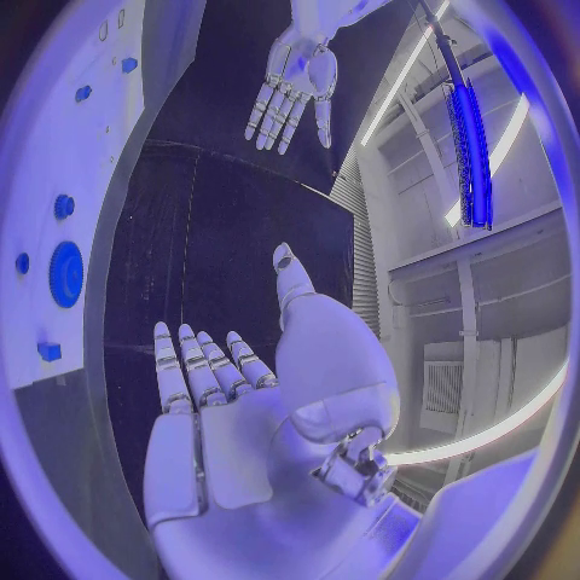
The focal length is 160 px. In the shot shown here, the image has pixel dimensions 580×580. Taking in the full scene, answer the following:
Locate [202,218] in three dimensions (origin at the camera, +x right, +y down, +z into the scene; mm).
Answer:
(-417, -287, 724)

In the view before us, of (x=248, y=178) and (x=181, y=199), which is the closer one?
(x=181, y=199)

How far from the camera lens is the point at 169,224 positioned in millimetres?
643

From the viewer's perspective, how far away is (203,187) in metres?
0.731

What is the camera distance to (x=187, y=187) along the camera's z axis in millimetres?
691

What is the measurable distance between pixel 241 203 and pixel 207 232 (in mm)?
225

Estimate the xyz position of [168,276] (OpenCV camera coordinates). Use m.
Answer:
(-0.542, -0.048, 0.638)

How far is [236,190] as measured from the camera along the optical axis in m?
0.811

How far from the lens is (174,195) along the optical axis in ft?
2.146

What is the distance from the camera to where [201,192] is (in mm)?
724

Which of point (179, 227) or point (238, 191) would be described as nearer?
point (179, 227)

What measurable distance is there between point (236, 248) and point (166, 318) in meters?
0.440

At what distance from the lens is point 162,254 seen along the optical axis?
0.624m

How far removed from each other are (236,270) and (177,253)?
30.3cm

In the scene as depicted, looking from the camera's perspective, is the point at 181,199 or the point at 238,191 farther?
the point at 238,191

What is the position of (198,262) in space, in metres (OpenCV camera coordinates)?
(-0.415, -0.101, 0.710)

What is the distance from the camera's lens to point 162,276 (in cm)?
62.1

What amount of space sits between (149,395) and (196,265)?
1.709 feet

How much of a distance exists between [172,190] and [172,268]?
33.1 cm

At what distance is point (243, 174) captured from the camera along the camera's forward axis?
817 millimetres

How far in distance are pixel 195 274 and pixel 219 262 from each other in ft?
0.421
